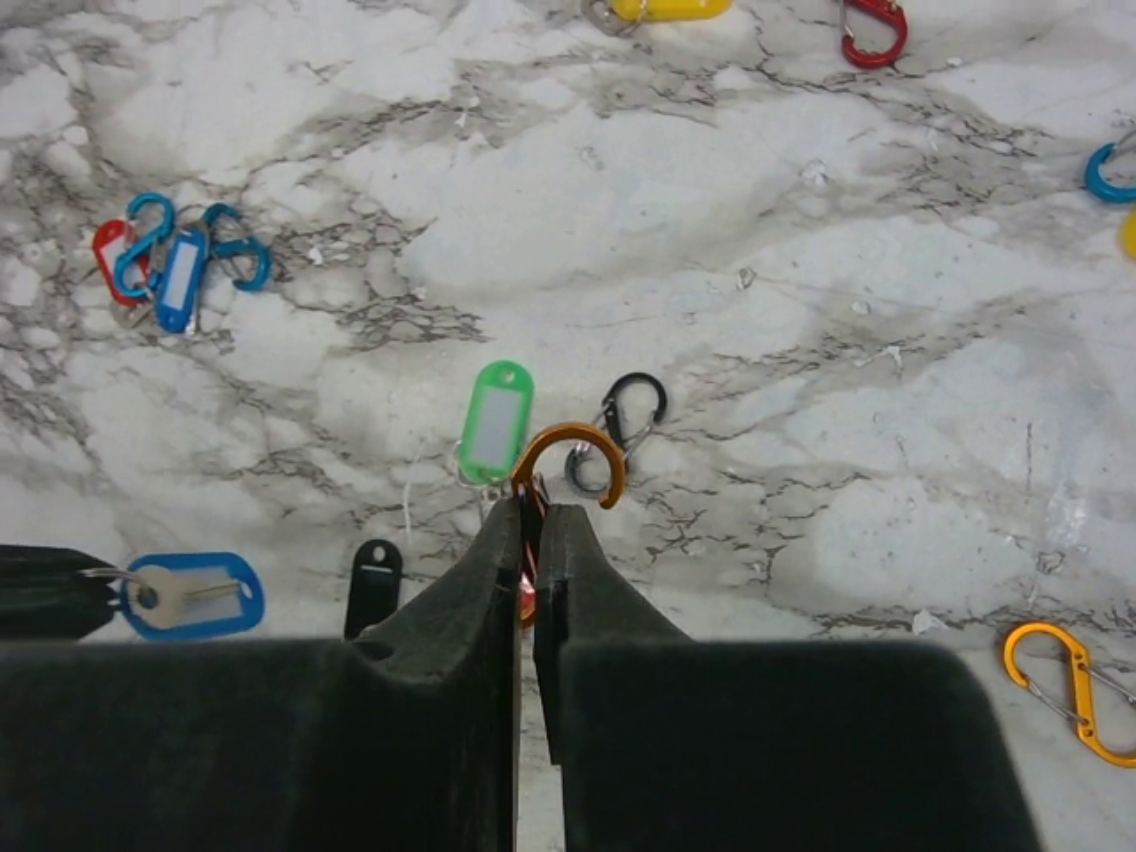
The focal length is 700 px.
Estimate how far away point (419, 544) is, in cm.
28.0
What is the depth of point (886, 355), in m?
0.241
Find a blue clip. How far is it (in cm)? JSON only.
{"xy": [1110, 194], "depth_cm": 22.1}
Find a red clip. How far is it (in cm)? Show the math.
Pixel: (854, 52)
Edge pixels: (844, 34), (907, 34)
Apparent size = 907 - 844 = 63 px
True size ≈ 2.2 cm
Depth = focal length * true size / apparent size = 700 * 2.2 / 63 = 24.4 cm
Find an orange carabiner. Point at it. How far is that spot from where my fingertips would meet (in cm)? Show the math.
Where the fingertips would meet: pixel (539, 515), depth ≈ 14.9 cm
Orange carabiner: pixel (1083, 670), depth ≈ 21.4 cm
Ahead = object depth - fingertip depth = 21.4 - 14.9 = 6.5 cm
Right of the fingertips ≈ 16.6 cm
Down from the fingertips ≈ 5.6 cm
Straight-line distance = sqrt(ahead^2 + right^2 + down^2) = sqrt(6.5^2 + 16.6^2 + 5.6^2) = 18.7 cm
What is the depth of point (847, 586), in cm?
23.7
